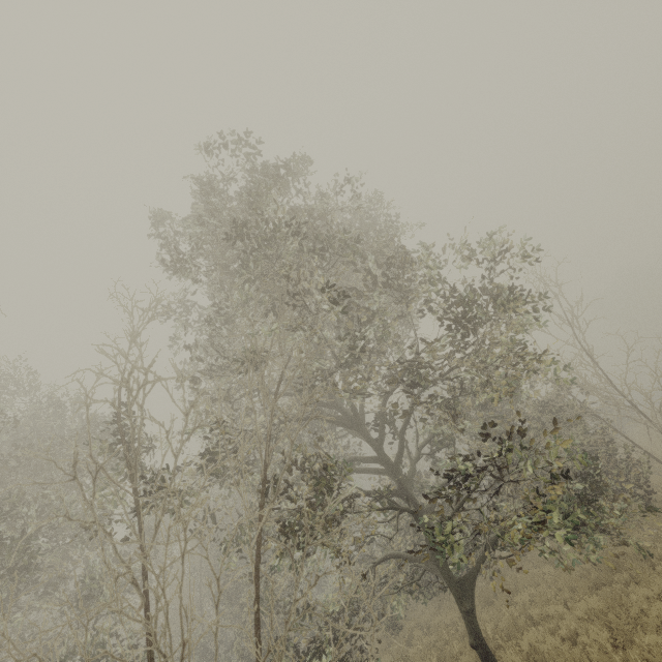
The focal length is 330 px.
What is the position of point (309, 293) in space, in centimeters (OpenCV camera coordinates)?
(-53, -94, 827)

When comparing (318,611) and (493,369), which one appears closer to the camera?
(493,369)

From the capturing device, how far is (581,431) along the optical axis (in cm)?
1190

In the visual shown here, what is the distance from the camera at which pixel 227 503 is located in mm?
18906

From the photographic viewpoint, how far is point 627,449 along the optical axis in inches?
445

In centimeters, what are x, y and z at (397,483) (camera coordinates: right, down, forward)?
(194, 444, 963)

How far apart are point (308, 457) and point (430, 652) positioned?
8.02 meters

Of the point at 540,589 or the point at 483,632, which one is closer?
the point at 483,632

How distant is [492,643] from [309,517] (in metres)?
7.37

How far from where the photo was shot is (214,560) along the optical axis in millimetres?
17734

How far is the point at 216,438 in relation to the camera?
732cm

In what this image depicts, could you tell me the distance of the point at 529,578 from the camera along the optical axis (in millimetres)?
11438

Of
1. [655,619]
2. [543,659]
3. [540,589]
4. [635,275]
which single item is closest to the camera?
[655,619]

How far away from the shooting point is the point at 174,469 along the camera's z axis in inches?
214

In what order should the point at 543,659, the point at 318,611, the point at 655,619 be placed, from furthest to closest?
the point at 318,611
the point at 543,659
the point at 655,619

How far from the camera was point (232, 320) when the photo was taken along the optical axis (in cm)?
934

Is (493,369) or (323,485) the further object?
(493,369)
